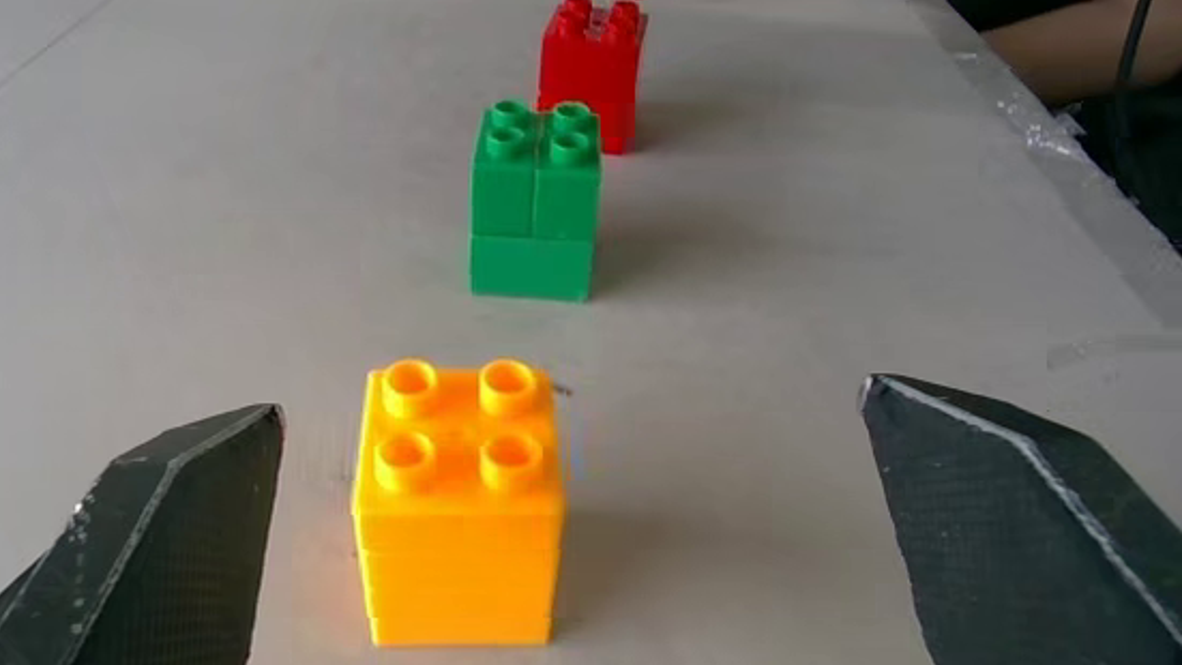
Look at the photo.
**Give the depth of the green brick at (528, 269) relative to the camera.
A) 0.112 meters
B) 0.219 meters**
B

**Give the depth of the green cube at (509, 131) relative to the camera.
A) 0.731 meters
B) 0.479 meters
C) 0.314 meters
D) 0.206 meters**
D

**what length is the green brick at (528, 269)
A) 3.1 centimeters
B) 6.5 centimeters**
A

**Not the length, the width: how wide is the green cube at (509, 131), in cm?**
1.4 centimeters.

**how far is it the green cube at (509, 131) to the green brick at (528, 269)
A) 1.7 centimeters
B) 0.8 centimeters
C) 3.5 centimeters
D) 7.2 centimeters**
C

